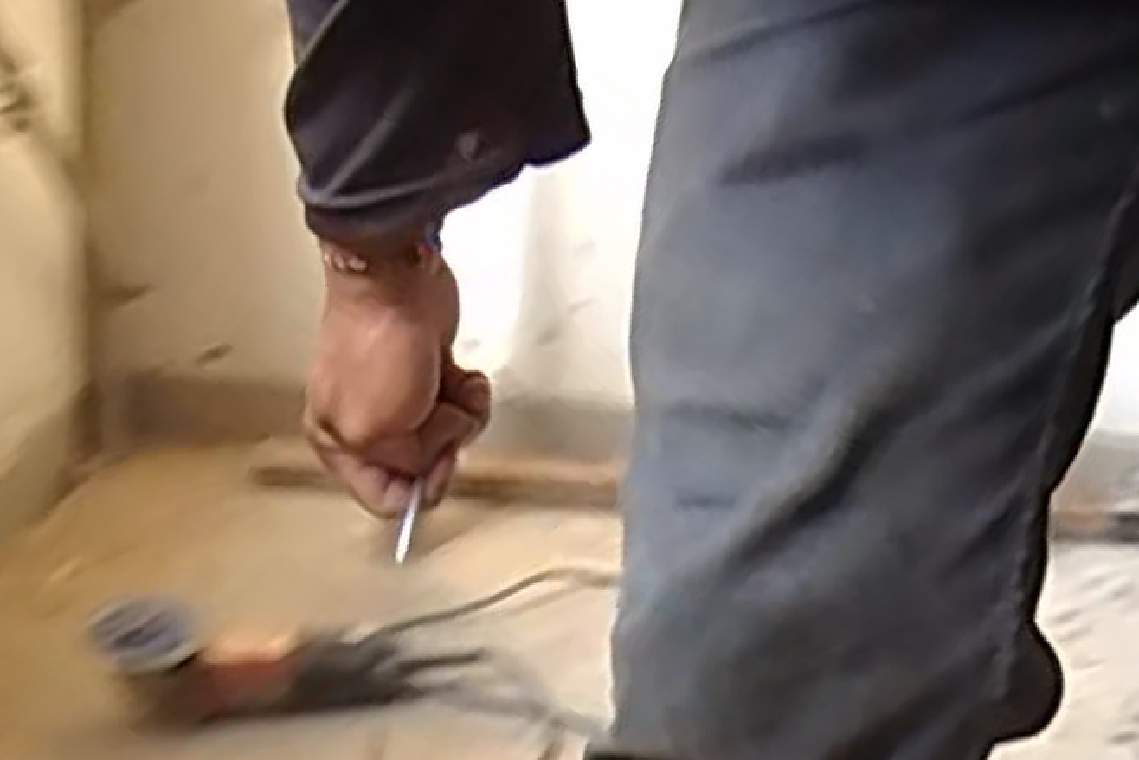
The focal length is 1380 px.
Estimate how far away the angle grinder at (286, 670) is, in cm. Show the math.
Edges: (92, 623), (475, 667)
Physical span ≈ 33.2 cm
Span in pixels = √((475 − 92)² + (667 − 623)²) = 386 px
Distance from the camera = focal length × physical span / span in pixels = 1380 × 33.2 / 386 = 118.7 cm
